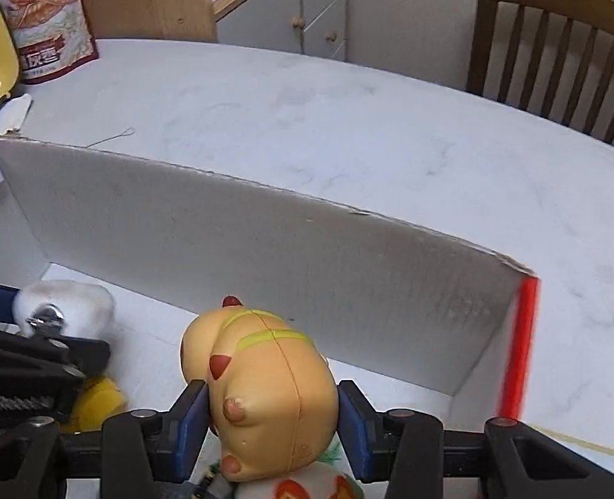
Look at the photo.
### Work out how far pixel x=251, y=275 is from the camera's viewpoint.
About 0.218 m.

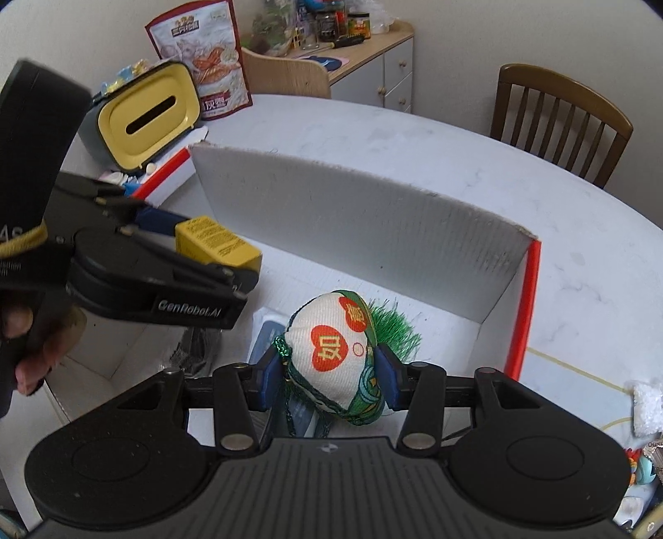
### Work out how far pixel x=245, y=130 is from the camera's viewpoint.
About 0.444 m.

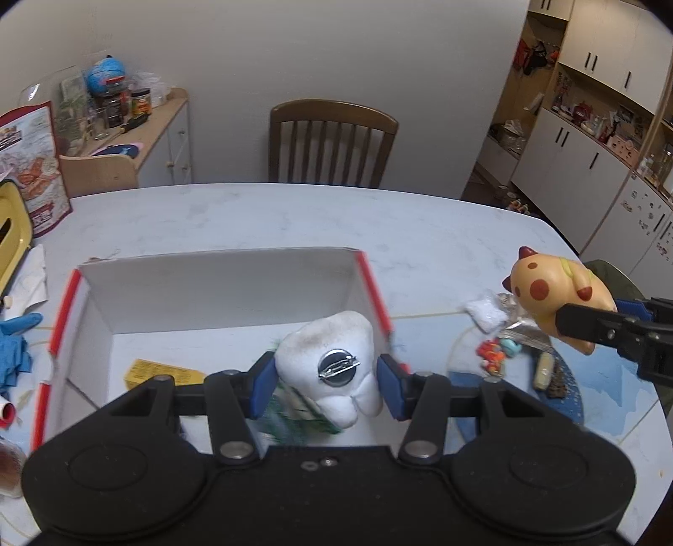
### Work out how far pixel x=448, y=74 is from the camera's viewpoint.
About 0.971 m.

